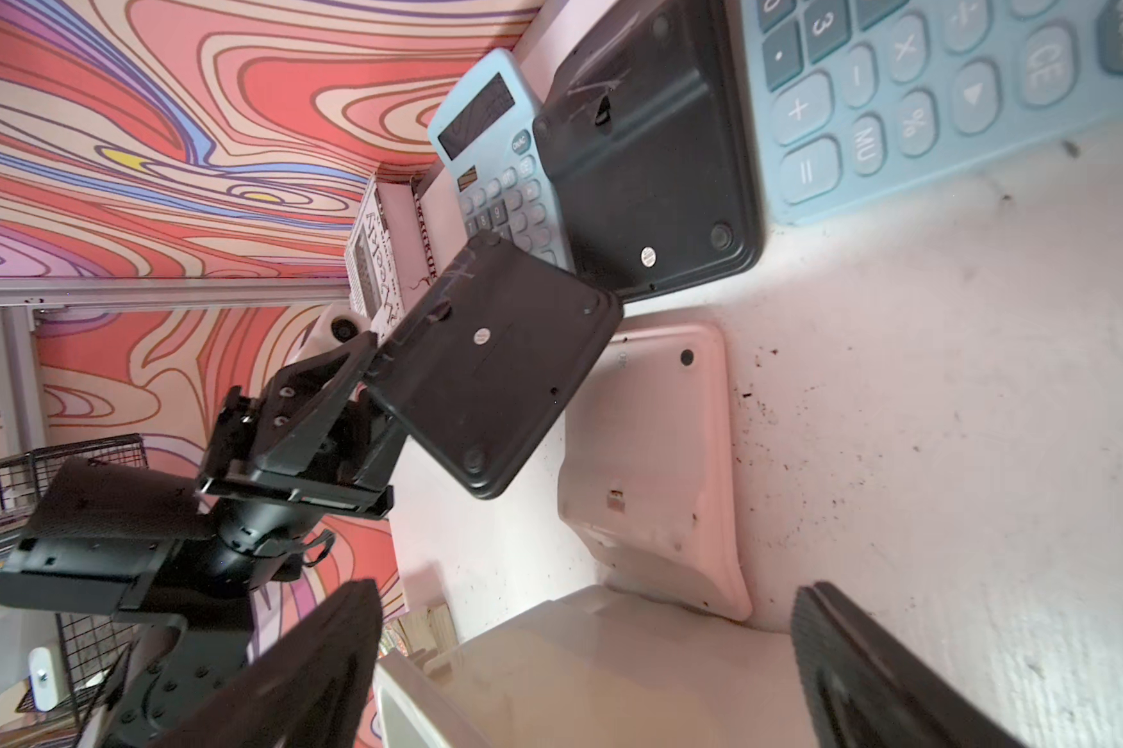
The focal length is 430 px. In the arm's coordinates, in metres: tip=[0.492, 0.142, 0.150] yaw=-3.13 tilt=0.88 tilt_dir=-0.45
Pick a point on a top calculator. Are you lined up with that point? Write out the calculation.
Top calculator: pixel (907, 79)
Going straight down, the gripper lands at: (831, 463)
Gap right in the image: about 0.025 m
Gap up in the image: about 0.131 m
Image right, in the arm's axes = (cos(yaw), sin(yaw)) = (cos(-3.13), sin(-3.13)) = (-1.000, -0.012)
Image up, in the arm's axes = (-sin(yaw), cos(yaw)) = (0.012, -1.000)
Move = gap right * image right + gap up * image up = 0.025 * (-1.000, -0.012) + 0.131 * (0.012, -1.000) = (-0.023, -0.131) m
New position = tip + move = (0.492, 0.142) + (-0.023, -0.131) = (0.469, 0.011) m
Length of the move = sqrt((-0.023)^2 + (-0.131)^2) = 0.133 m
Lined up (within 0.02 m)? 0.133 >= 0.02, so no
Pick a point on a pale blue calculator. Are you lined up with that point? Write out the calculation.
Pale blue calculator: pixel (481, 130)
Going straight down, the gripper lands at: (831, 463)
Gap right in the image: about -0.227 m
Gap up in the image: about 0.180 m
Image right, in the arm's axes = (cos(yaw), sin(yaw)) = (cos(-3.13), sin(-3.13)) = (-1.000, -0.012)
Image up, in the arm's axes = (-sin(yaw), cos(yaw)) = (0.012, -1.000)
Move = gap right * image right + gap up * image up = -0.227 * (-1.000, -0.012) + 0.180 * (0.012, -1.000) = (0.229, -0.177) m
New position = tip + move = (0.492, 0.142) + (0.229, -0.177) = (0.721, -0.035) m
Length of the move = sqrt(0.229^2 + (-0.177)^2) = 0.289 m
Lined up (within 0.02 m)? 0.289 >= 0.02, so no
